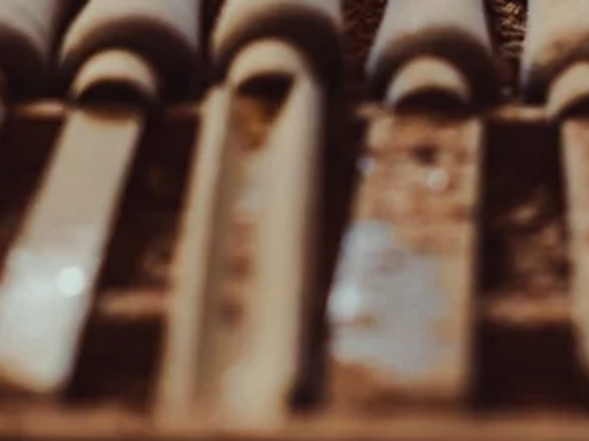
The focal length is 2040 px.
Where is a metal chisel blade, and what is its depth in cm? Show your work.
Pixel: (246, 246)
Edges: (222, 421), (279, 43)
Size in pixels = sqrt((279 - 222)^2 + (421 - 43)^2) = 382 px
Actual size ≈ 9.8 cm
Distance = focal length * actual size / size in pixels = 2040 * 9.8 / 382 = 52.3 cm
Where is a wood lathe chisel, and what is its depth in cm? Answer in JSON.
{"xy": [267, 120], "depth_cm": 57.3}
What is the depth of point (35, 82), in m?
0.602
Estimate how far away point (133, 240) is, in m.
0.563
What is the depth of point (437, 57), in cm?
59.5
